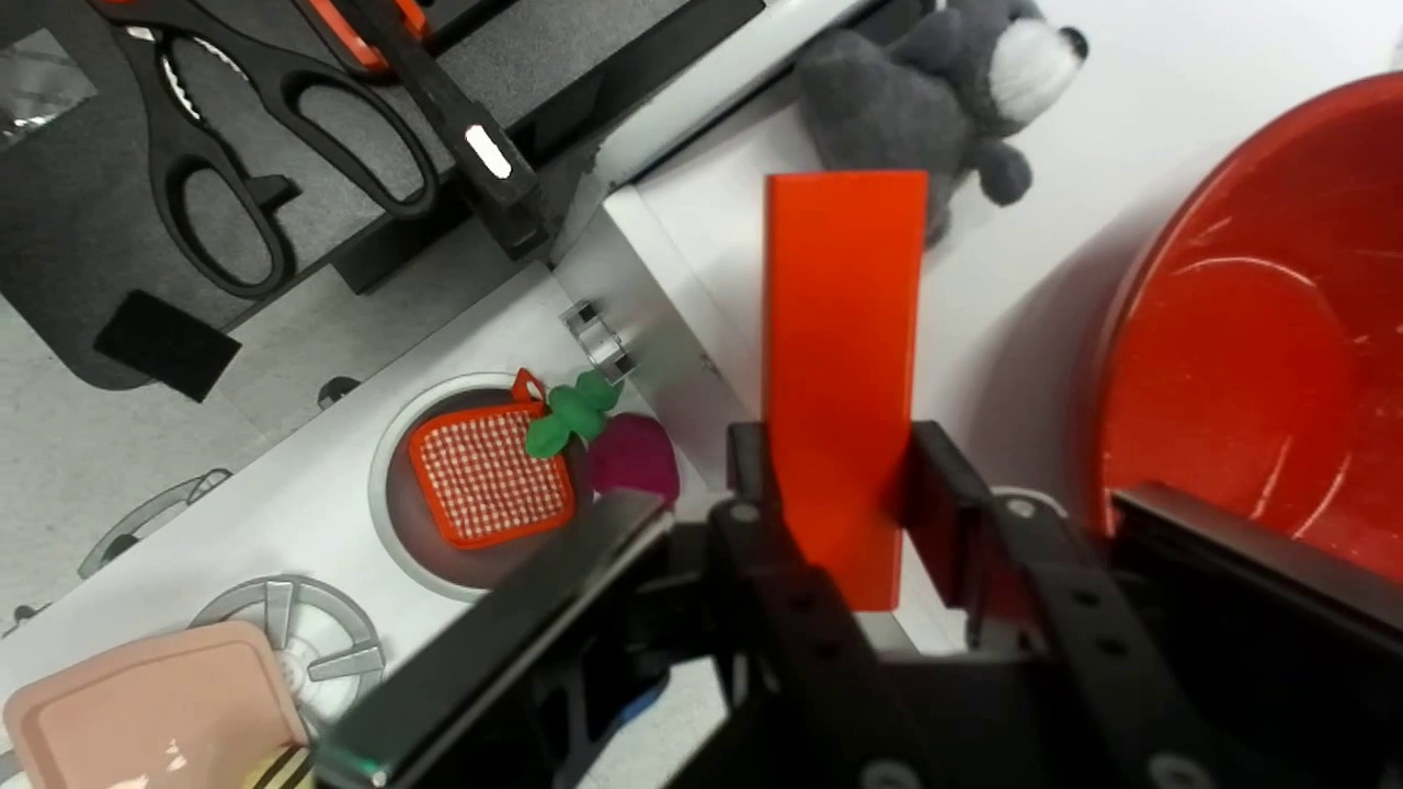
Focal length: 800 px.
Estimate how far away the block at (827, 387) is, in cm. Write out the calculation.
True size ≈ 2.9 cm
Opposite edges: (763, 383), (911, 393)
Size in pixels = √((911 − 763)² + (393 − 383)²) = 148 px
Depth = focal length × true size / size in pixels = 800 × 2.9 / 148 = 15.7 cm
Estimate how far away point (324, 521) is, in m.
0.549
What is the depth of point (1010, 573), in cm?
11.0
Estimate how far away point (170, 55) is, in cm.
27.8
